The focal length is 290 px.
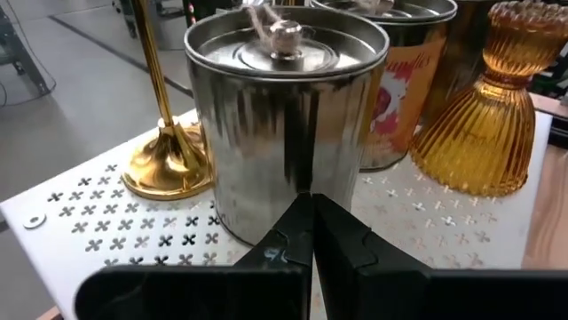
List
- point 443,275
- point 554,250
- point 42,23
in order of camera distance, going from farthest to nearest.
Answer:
1. point 42,23
2. point 554,250
3. point 443,275

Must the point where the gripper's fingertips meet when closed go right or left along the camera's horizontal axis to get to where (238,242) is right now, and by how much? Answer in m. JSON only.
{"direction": "left", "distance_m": 0.034}

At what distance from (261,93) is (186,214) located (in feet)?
0.313

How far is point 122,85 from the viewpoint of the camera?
2352 mm

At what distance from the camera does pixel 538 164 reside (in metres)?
0.193

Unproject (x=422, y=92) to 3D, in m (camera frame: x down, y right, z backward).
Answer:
(-0.037, 0.072, -0.151)

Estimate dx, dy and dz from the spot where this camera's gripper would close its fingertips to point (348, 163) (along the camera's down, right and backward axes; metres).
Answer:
(-0.019, 0.015, -0.006)

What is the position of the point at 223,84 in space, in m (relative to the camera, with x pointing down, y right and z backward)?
(-0.024, -0.020, -0.089)

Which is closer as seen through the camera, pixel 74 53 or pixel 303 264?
pixel 303 264

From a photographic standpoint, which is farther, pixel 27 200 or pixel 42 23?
pixel 42 23

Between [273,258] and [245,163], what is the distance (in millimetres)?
52

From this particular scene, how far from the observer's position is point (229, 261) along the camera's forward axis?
13.6cm

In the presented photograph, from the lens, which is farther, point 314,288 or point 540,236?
point 540,236

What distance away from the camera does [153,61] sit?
137 mm

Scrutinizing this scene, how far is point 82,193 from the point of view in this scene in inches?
6.51

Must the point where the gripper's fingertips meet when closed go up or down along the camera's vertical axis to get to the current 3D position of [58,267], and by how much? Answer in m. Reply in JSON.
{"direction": "down", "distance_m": 0.029}

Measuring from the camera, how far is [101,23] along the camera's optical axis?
134.72 inches

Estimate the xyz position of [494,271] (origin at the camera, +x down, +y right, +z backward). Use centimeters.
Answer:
(1.4, 2.6, -3.6)

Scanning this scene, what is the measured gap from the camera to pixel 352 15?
0.118 meters

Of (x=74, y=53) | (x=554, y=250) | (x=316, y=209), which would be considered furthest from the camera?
(x=74, y=53)

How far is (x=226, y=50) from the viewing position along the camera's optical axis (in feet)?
0.360

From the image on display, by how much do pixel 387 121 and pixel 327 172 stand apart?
2.46 inches

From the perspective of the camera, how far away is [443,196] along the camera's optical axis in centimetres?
16.9

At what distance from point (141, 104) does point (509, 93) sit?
2363 mm

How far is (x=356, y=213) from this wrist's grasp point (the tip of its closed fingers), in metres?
0.058

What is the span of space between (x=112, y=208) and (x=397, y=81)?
165 millimetres

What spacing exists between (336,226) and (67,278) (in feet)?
0.414
